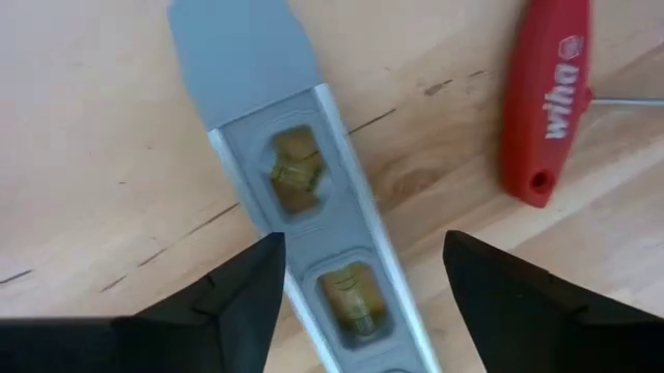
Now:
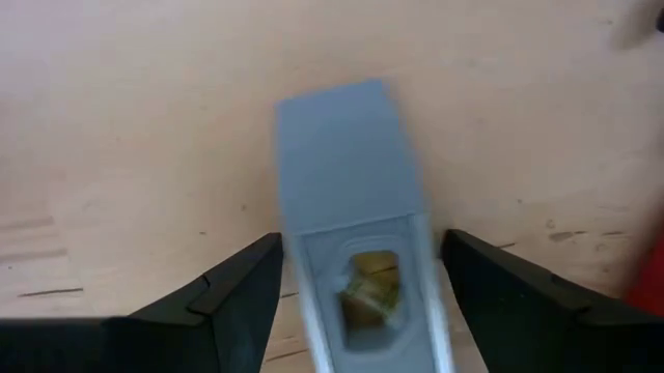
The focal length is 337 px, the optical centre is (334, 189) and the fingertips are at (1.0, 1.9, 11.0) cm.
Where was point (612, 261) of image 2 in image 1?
[484, 98]
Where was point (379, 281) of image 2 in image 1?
[305, 167]
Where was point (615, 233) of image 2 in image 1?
[478, 73]
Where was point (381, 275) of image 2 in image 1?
[307, 161]
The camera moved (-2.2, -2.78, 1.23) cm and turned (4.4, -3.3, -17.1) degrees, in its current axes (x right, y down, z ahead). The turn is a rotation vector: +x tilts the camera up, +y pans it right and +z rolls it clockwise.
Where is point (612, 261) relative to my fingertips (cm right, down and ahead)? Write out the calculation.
Same point in image 1: (484, 98)
Lens distortion: small
Without the rotation = (484, 98) rotated by (-4.4, 3.3, 17.1) degrees = (522, 174)
Disparity in x = 522 - 612 = -90 px
Pixels from centre = 522 - 334 = 188 px
Depth = (focal length * move right - pixels from centre * move ahead) / disparity = (337 * (-2.2) - 188 * 1.23) / (-90) = (-741.4 - 231.24) / (-90) = -972.64 / (-90) = 10.8 cm
Right of the camera = (x - centre x) * depth / focal length = (612 - 334) * 10.8 / 337 = 8.9 cm
Down from the camera = (y - centre y) * depth / focal length = (261 - 189) * 10.8 / 337 = 2.3 cm
From the fingertips = (right, down, depth) - fingertips = (8.9, 2.3, 10.8) - (1.0, 1.9, 11.0) = (7.9, 0.4, -0.2) cm
Is that point where the fingertips would close? no
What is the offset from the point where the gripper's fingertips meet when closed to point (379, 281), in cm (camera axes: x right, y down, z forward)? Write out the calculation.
Same point in image 1: (305, 167)
Lens distortion: small
Without the rotation = (305, 167) rotated by (-4.4, 3.3, 17.1) degrees = (328, 188)
Disparity in y = 188 - 281 = -93 px
Pixels from centre = 188 - 189 = -1 px
Depth = (focal length * move down - pixels from centre * move ahead) / disparity = (337 * (-2.78) - (-1) * 1.23) / (-93) = (-936.86 - (-1.23)) / (-93) = -935.63 / (-93) = 10.1 cm
Right of the camera = (x - centre x) * depth / focal length = (379 - 334) * 10.1 / 337 = 1.3 cm
Down from the camera = (y - centre y) * depth / focal length = (281 - 189) * 10.1 / 337 = 2.8 cm
From the fingertips = (right, down, depth) - fingertips = (1.3, 2.8, 10.1) - (1.0, 1.9, 11.0) = (0.3, 0.9, -0.9) cm
Is that point where the fingertips would close? yes
